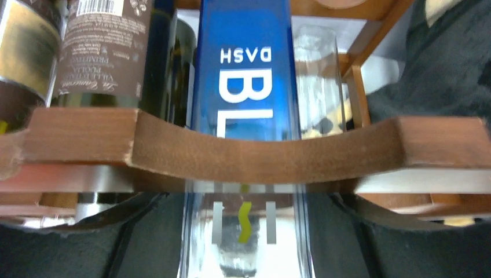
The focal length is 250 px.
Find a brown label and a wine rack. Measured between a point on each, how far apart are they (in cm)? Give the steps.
Brown label: pixel (104, 52), depth ≈ 14.9 cm
Wine rack: pixel (260, 153), depth ≈ 8.5 cm
Gap across the image ≈ 10.7 cm
Depth gap = 14.9 - 8.5 = 6.4 cm
Straight-line distance = √(gap across the image² + depth gap²) = √(10.7² + 6.4²) = 12.5 cm
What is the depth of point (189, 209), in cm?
11.1
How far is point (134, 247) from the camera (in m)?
0.071
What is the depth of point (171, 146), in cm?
7.1
